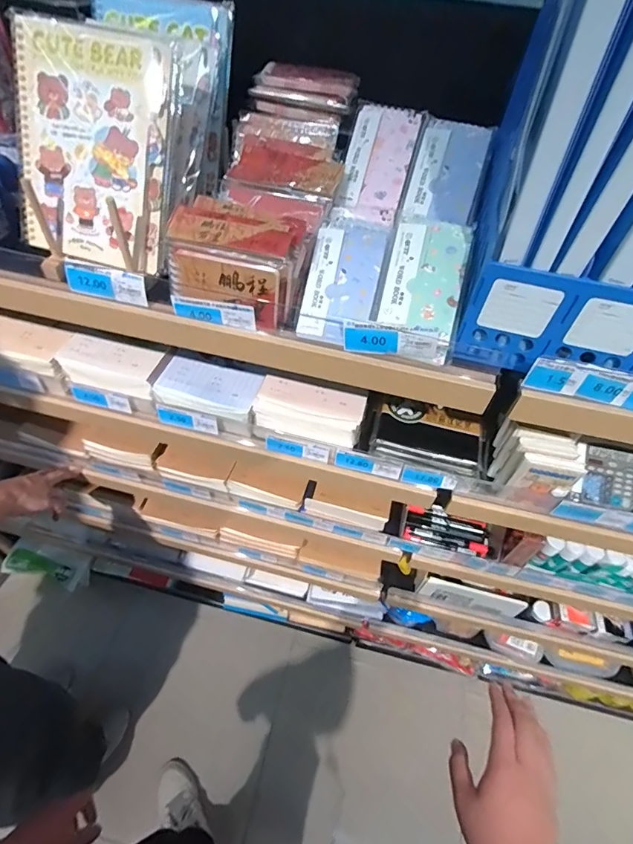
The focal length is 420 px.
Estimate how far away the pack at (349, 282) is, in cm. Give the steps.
Endpoints: (359, 221), (329, 343)
Real span ≈ 13.5 cm
Apparent span = √((359 - 329)² + (343 - 221)²) = 126 px
Depth = focal length × real span / apparent span = 420 × 13.5 / 126 = 45.0 cm
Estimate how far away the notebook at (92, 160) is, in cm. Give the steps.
Endpoints: (94, 23), (85, 262)
Real span ≈ 25.1 cm
Apparent span = √((94 - 85)² + (262 - 23)²) = 239 px
Depth = focal length × real span / apparent span = 420 × 25.1 / 239 = 44.1 cm
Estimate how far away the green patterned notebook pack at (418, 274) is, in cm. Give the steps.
Endpoints: (440, 222), (414, 332)
Real span ≈ 11.5 cm
Apparent span = √((440 - 414)² + (332 - 222)²) = 113 px
Depth = focal length × real span / apparent span = 420 × 11.5 / 113 = 42.7 cm
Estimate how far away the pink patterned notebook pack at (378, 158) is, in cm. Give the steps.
Endpoints: (393, 107), (361, 220)
Real span ≈ 14.1 cm
Apparent span = √((393 - 361)² + (220 - 107)²) = 117 px
Depth = focal length × real span / apparent span = 420 × 14.1 / 117 = 50.6 cm
